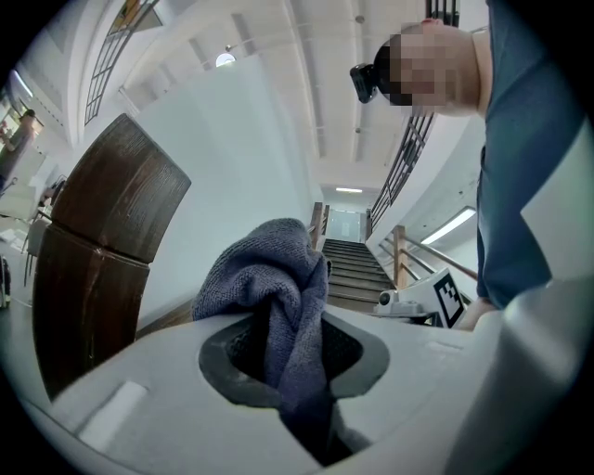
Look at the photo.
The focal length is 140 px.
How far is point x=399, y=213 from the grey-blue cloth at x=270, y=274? around 2.727 meters
